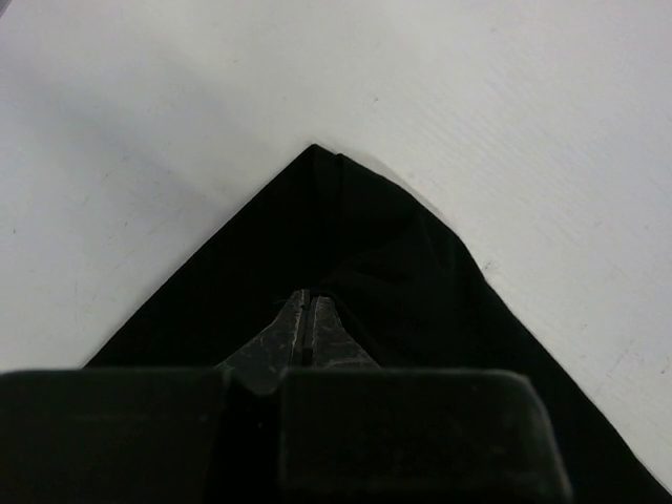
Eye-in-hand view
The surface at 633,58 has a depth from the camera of eight inches.
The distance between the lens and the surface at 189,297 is eight inches.
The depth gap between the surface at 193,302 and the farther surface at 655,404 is two inches.
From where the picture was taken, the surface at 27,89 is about seven inches away.
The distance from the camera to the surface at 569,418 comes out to ten inches.
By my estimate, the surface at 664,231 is nine inches from the camera.
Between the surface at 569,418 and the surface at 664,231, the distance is five inches.
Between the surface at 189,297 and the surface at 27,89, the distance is five inches.
